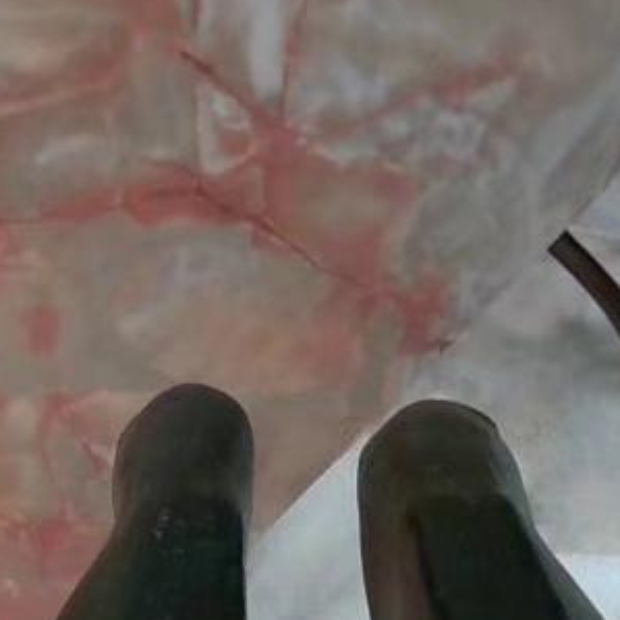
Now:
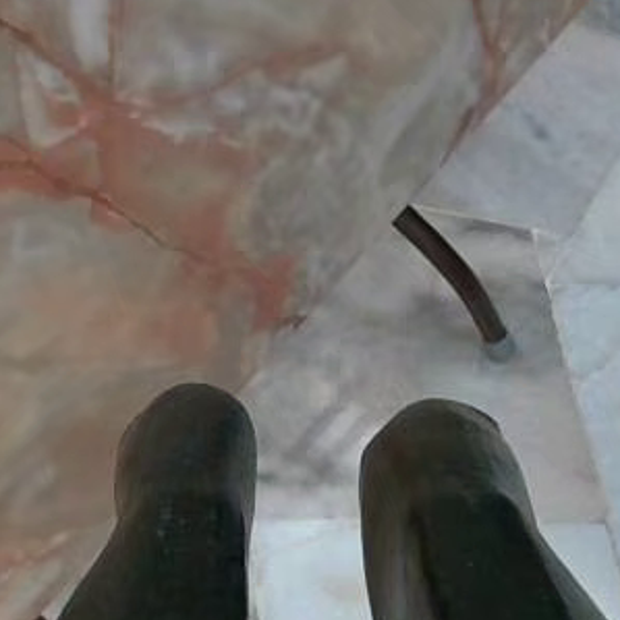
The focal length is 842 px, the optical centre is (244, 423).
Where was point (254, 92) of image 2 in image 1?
[420, 116]
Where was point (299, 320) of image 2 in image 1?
[446, 344]
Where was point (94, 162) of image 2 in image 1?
[259, 188]
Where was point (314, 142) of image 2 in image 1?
[475, 164]
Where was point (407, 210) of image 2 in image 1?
[564, 234]
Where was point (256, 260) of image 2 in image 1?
[408, 284]
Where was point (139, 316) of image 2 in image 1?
[291, 339]
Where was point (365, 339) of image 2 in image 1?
[505, 361]
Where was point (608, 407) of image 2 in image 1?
out of view
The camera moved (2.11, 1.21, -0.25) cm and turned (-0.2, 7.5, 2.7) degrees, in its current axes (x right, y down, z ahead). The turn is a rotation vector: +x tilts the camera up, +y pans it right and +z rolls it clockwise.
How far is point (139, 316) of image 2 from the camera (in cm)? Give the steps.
Match in image 1: (291, 339)
Lens distortion: small
Corrected for the turn = (291, 339) rotated by (0.2, -7.5, -2.7) degrees = (177, 336)
Disparity in x = 177 - 139 = 38 px
Pixels from centre = 177 - 244 = -67 px
Depth = (focal length · move right - pixels from centre · move ahead) / disparity = (842 · 2.11 - (-67) · (-0.25)) / 38 = (1776.62 - 16.75) / 38 = 1759.87 / 38 = 46.3 cm
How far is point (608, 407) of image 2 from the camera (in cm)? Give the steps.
Match in image 1: out of view, so can't triangulate
Estimated depth ≈ 74.5 cm
